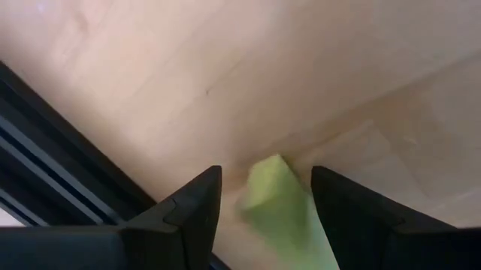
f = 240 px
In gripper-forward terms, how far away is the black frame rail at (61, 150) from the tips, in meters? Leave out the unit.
0.015

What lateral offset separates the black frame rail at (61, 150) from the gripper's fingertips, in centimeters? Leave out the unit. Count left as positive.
10.2

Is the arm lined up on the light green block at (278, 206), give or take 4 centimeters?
yes

